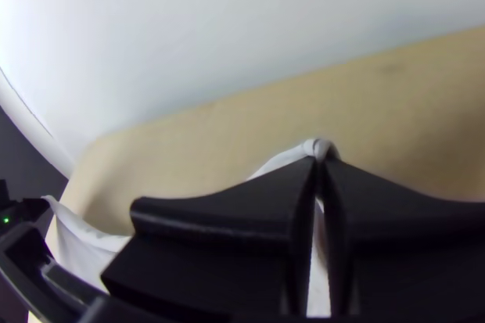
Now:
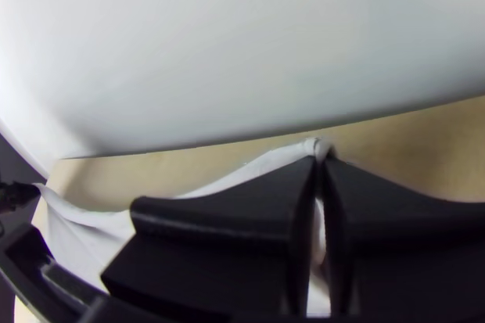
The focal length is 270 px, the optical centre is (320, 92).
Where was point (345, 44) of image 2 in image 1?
[349, 13]
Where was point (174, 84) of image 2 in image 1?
[233, 47]
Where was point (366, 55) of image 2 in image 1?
[362, 20]
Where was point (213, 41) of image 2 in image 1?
[266, 13]
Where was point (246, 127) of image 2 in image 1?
[282, 78]
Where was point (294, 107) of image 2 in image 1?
[317, 59]
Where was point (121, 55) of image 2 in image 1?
[193, 26]
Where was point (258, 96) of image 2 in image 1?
[293, 52]
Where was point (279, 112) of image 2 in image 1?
[307, 63]
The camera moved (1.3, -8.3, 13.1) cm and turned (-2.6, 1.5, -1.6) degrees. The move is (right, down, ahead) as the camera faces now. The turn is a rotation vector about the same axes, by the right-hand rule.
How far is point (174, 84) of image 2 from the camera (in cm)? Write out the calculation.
Match in image 1: (233, 47)
Lens distortion: too large to triangulate
Depth ~ 25.6 cm
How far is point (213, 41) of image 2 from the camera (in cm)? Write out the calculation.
Match in image 1: (266, 13)
Lens distortion: too large to triangulate
Depth ~ 21.8 cm
